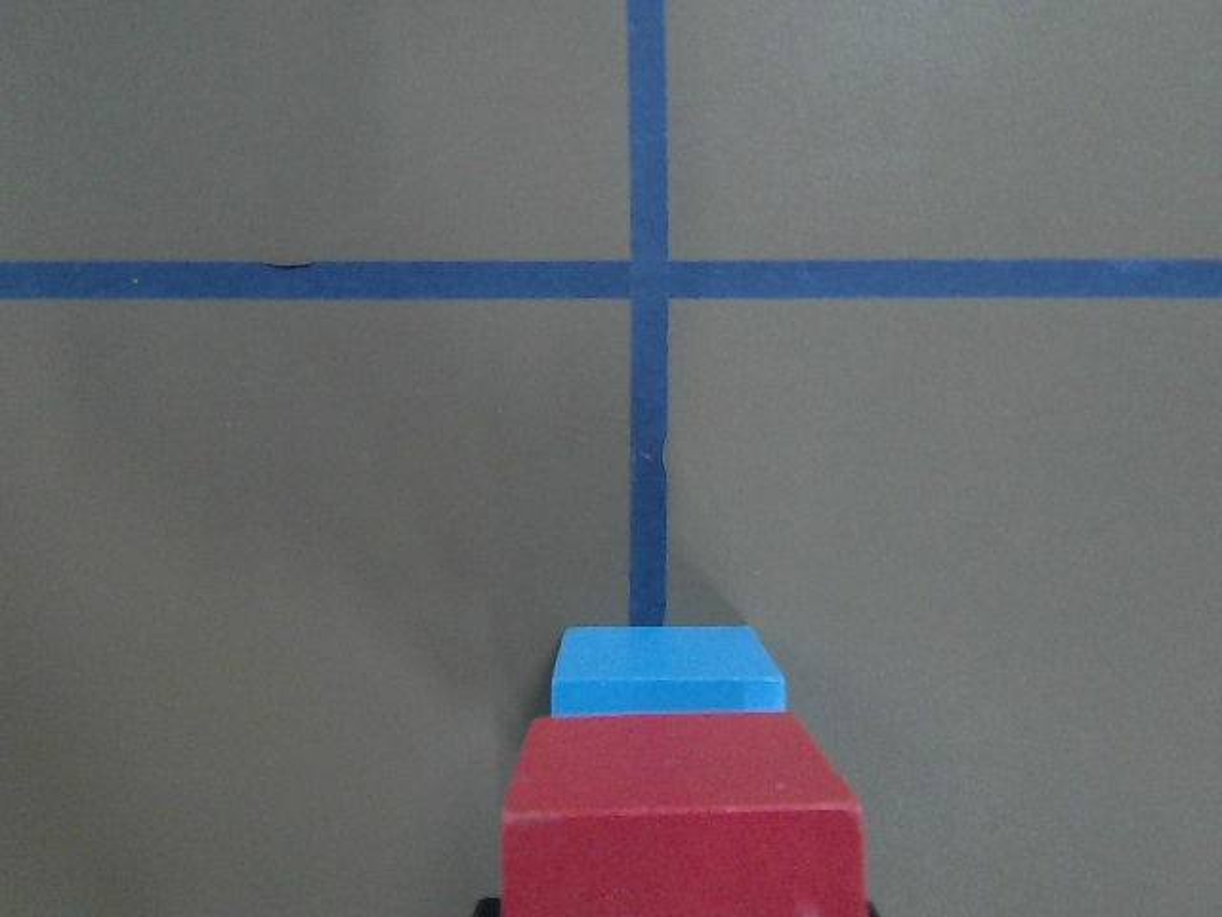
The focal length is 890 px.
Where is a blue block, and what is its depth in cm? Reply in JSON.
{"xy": [667, 671], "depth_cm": 19.6}
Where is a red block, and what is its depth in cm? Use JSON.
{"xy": [678, 810], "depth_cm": 12.7}
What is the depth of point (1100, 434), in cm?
23.6
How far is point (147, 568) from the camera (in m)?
0.241
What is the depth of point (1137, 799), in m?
0.240
